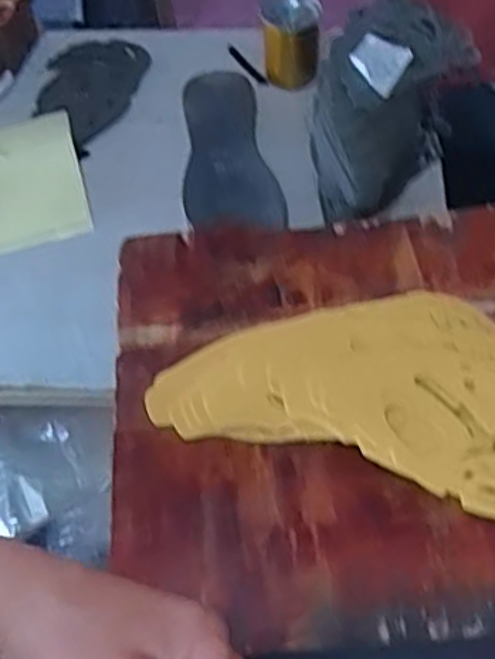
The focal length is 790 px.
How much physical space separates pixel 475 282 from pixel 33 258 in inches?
19.43

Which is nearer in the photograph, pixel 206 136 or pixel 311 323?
pixel 311 323

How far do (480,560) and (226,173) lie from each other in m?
0.535

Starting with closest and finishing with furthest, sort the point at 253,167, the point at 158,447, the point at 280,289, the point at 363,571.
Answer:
the point at 363,571 < the point at 158,447 < the point at 280,289 < the point at 253,167

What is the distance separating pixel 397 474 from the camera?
1.835 ft

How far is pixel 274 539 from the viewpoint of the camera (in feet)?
1.822

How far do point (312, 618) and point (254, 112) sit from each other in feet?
2.158

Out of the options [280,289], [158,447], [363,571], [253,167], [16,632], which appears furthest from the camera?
[253,167]

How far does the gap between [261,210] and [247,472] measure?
387mm

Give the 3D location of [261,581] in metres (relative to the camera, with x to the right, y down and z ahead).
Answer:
(0.010, 0.174, 0.537)

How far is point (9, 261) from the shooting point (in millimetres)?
899

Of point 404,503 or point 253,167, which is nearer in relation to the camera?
point 404,503

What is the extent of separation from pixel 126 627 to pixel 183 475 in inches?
10.68

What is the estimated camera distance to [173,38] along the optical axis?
1073 mm

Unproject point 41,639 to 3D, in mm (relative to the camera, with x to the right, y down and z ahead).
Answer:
(-82, 124, 312)

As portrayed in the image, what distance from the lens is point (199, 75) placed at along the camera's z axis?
1017 millimetres

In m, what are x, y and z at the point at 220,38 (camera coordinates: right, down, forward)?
(-0.034, -0.377, 1.057)

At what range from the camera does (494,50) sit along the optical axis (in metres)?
1.568

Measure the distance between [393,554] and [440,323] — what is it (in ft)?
0.603

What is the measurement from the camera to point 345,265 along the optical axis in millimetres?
689

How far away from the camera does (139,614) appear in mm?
328

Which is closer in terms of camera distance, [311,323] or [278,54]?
[311,323]

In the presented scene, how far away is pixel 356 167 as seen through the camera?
0.787 metres
